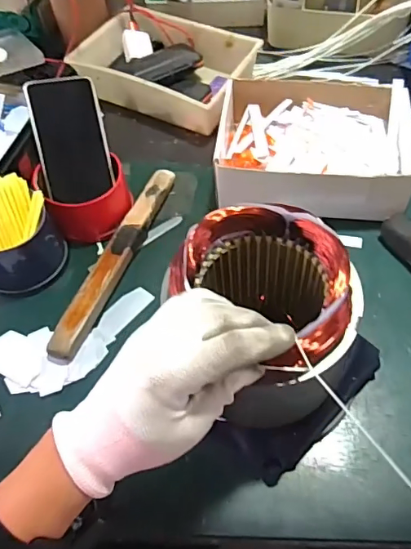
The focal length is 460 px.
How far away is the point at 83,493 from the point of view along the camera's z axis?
0.972 ft

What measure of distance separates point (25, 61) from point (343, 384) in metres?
0.668

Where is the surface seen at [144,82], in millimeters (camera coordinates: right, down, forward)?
(-83, -271, 694)

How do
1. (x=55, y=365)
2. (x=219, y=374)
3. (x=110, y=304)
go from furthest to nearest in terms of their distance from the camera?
(x=110, y=304) → (x=55, y=365) → (x=219, y=374)

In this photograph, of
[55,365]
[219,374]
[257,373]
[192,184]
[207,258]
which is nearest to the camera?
[219,374]

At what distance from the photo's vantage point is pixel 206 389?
295 mm

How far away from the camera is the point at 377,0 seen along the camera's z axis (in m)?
0.766

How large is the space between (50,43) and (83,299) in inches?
21.64

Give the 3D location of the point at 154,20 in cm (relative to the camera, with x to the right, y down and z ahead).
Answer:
(-7.4, -39.2, 75.7)

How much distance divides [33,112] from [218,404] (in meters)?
0.433

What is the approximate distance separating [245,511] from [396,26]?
74.5cm

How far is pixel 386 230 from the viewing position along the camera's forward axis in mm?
540

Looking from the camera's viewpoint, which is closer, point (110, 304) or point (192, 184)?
point (110, 304)

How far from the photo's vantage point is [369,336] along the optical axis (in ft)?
1.599

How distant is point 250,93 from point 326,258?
37.9 cm

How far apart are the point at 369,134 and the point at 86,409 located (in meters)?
0.513

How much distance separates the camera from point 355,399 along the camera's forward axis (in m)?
0.454

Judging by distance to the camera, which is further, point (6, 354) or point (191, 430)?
point (6, 354)

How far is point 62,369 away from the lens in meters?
0.495

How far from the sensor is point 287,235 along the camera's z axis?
0.387 m

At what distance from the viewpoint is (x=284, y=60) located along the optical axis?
77.6cm

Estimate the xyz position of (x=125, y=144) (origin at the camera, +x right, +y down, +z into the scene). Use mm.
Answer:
(-108, -181, 683)

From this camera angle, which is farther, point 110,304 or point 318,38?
point 318,38
